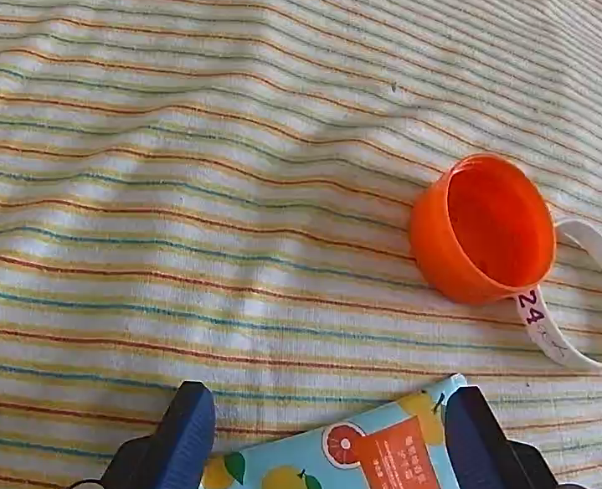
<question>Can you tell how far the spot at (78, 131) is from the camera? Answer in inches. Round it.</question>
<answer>About 6 inches.</answer>
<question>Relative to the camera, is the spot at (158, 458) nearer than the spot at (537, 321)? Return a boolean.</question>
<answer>True</answer>
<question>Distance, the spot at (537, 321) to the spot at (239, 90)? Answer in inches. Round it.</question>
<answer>About 5 inches.</answer>
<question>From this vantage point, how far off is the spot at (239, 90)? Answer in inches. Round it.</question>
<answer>About 6 inches.</answer>
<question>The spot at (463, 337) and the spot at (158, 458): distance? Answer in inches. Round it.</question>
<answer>About 4 inches.</answer>
